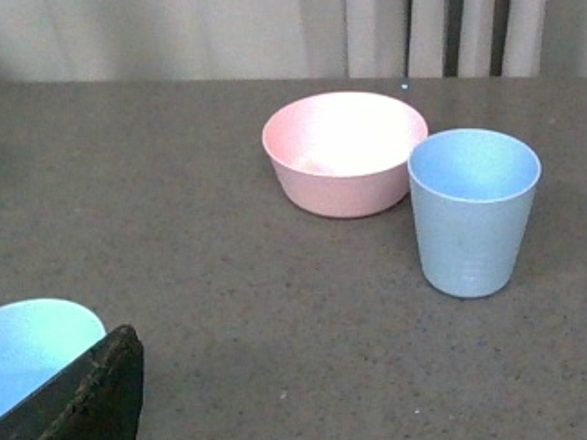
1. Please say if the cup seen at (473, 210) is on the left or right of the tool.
In the photo, the cup seen at (473, 210) is found to the right of the gripper.
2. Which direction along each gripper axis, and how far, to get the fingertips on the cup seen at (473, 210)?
The hand-frame displacement from the fingertips to the cup seen at (473, 210) is 0.043 m to the right, 0.142 m down and 0.257 m forward.
